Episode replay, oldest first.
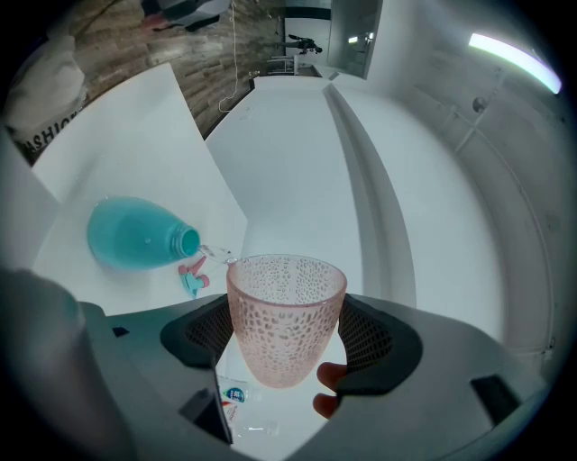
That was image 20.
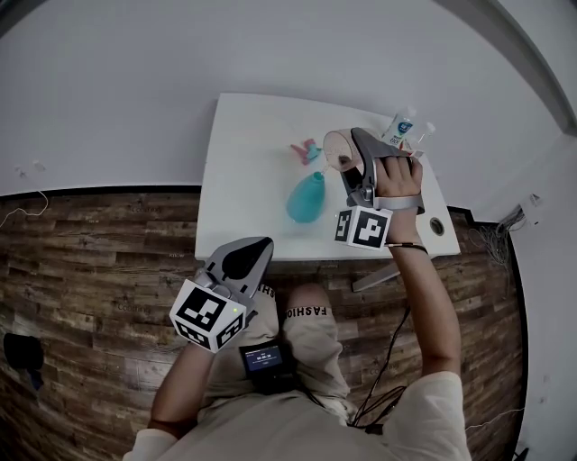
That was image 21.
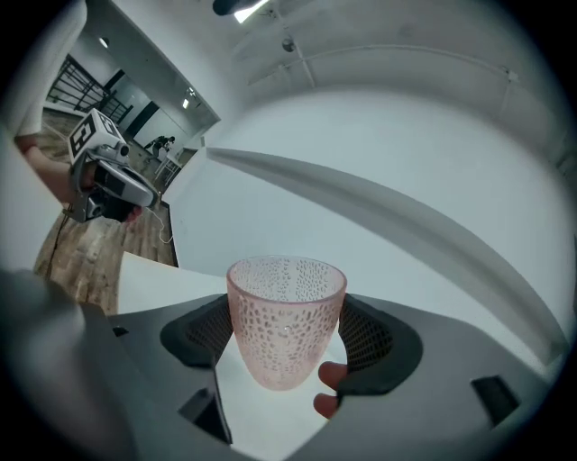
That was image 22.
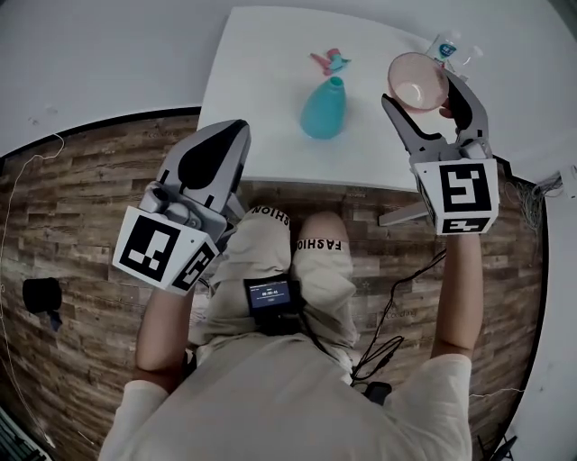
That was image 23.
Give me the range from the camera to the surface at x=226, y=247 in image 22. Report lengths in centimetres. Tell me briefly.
Maybe 102.1 cm.

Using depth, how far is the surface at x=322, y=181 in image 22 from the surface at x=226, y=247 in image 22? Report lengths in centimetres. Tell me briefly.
86.7 cm or so.

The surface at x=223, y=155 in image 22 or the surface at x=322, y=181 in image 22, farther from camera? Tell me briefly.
the surface at x=223, y=155 in image 22

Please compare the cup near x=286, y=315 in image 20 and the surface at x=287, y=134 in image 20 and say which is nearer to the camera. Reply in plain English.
The cup near x=286, y=315 in image 20, by the look of it.

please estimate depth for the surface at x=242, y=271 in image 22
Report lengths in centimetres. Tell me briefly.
Maybe 9.2 cm.

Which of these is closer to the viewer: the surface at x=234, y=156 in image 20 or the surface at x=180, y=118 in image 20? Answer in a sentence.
It looks like the surface at x=180, y=118 in image 20 is nearer.

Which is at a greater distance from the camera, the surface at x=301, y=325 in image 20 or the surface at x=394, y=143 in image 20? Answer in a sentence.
It would be the surface at x=394, y=143 in image 20.

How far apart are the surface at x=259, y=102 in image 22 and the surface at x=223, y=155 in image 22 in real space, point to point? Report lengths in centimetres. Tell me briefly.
169.6 cm or so.

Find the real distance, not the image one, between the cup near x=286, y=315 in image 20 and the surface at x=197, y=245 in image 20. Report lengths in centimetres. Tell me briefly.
Roughly 9.9 cm in a straight line.

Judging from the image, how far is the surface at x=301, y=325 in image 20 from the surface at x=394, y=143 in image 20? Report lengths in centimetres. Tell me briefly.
~134.7 cm

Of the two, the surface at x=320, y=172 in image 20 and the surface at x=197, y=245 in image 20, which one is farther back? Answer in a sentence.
It would be the surface at x=320, y=172 in image 20.

